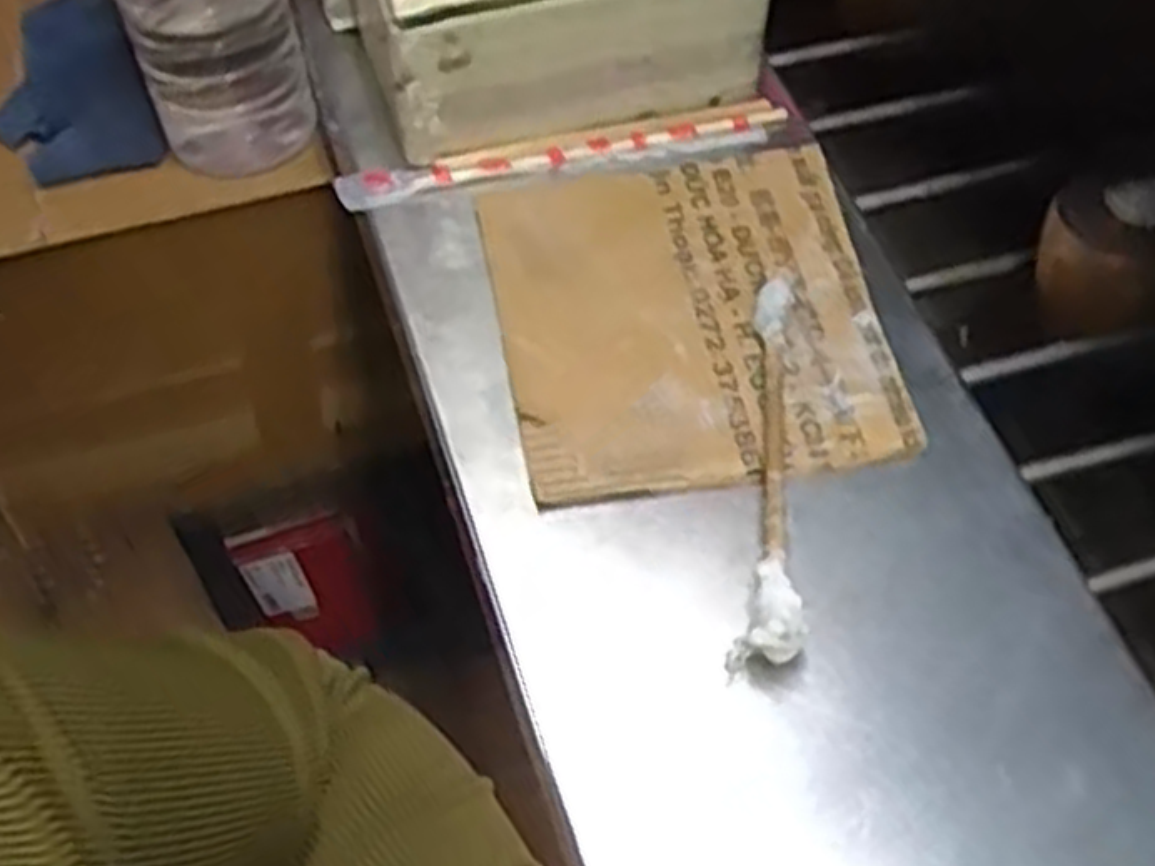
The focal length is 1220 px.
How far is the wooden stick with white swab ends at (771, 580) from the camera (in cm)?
51.6
